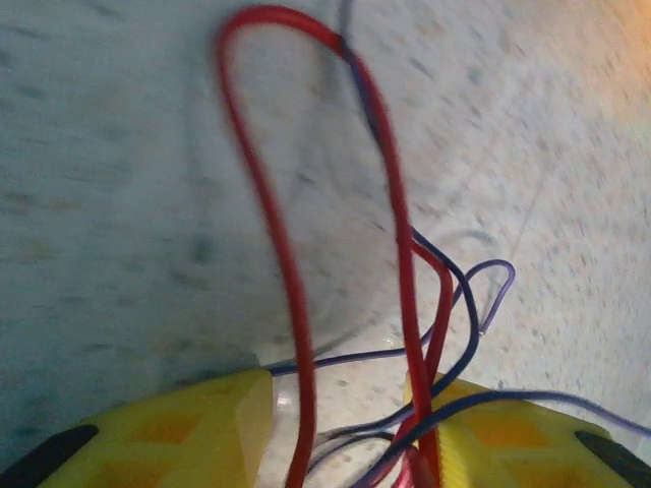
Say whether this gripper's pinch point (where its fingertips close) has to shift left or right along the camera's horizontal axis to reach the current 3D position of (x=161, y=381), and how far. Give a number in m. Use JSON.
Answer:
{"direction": "left", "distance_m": 0.034}

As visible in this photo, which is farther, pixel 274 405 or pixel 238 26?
pixel 274 405

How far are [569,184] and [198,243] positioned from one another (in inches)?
5.52

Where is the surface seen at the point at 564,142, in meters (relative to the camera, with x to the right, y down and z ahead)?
(0.085, -0.036, 0.141)

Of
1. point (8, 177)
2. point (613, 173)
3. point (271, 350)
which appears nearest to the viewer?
point (8, 177)

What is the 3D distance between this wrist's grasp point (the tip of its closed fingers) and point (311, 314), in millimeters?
18

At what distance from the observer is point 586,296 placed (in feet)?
0.604

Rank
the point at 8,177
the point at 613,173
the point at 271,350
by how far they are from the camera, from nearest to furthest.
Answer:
1. the point at 8,177
2. the point at 271,350
3. the point at 613,173

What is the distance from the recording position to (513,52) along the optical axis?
0.113 m

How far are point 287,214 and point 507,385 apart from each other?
0.427 feet

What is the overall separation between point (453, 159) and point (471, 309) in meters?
0.050

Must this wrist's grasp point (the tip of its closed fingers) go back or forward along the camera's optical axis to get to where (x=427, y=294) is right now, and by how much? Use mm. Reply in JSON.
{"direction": "forward", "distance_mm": 26}

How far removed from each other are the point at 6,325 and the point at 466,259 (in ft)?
0.375

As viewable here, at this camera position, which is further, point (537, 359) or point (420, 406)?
point (537, 359)

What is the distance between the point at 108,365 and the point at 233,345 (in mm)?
24

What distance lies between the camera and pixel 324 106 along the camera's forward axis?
3.31 inches

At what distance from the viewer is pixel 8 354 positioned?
0.208ft

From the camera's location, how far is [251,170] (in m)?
0.077

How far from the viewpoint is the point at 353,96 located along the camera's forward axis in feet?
0.286

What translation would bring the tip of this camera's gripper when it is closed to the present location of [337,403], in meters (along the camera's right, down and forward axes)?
(0.002, 0.010, 0.016)

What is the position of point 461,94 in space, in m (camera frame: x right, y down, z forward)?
(0.036, -0.040, 0.106)

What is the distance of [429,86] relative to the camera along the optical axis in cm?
9.9

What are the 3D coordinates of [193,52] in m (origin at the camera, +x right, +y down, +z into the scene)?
(-0.023, -0.033, 0.068)

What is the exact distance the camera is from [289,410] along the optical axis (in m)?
0.100

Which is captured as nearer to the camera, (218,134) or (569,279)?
(218,134)

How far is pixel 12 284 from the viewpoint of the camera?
0.201 ft

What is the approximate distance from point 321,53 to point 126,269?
0.186ft
